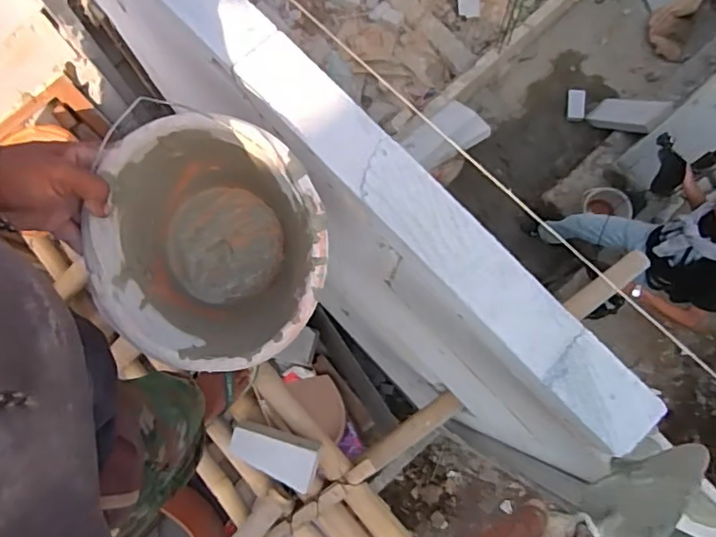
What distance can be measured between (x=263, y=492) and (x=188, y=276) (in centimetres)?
74.8

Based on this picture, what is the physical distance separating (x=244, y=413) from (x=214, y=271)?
2.355ft

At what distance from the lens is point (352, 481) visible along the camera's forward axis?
1.297m

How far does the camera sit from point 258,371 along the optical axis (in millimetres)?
1415

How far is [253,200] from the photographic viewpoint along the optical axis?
74.9 centimetres

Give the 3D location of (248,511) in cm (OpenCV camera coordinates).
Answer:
(-25.5, 56.7, 130.1)

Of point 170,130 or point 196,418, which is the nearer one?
point 170,130

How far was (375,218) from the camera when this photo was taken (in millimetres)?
633

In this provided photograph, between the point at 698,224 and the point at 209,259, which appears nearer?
the point at 209,259

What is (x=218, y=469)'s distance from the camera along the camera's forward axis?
1.356 m

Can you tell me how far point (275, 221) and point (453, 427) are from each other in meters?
1.096

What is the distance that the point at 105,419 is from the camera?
0.503 meters

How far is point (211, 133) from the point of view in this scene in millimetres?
589

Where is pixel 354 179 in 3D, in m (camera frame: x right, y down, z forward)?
(-0.004, -0.100, 0.627)

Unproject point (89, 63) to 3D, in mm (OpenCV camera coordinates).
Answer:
(-633, -484, 1311)

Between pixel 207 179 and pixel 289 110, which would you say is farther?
pixel 207 179

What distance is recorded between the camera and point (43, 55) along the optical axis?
47.03 inches

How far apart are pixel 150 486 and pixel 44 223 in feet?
1.037

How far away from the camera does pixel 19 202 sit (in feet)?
1.597

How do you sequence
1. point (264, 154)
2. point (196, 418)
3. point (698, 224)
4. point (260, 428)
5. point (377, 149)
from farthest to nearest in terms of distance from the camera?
point (698, 224) > point (260, 428) > point (196, 418) > point (377, 149) > point (264, 154)

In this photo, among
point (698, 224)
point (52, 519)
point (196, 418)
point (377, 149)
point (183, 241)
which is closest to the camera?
point (52, 519)

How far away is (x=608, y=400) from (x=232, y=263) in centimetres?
47.8

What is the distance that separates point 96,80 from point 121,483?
1.133 metres
